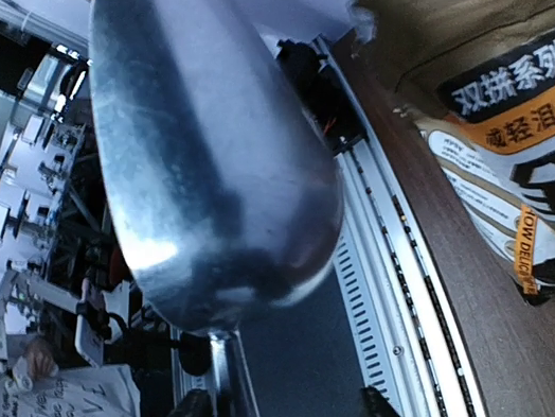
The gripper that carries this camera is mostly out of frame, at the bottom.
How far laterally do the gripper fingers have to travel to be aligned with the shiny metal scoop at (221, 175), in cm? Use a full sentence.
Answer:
Centering the tool tip on the shiny metal scoop at (221, 175) calls for a sideways translation of 1 cm left.
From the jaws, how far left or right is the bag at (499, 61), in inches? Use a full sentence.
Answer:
For the fingers to line up with the bag at (499, 61), the hand should shift 3 in right.
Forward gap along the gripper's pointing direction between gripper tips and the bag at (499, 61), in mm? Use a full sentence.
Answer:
To be level with the bag at (499, 61), the gripper must still advance 57 mm.
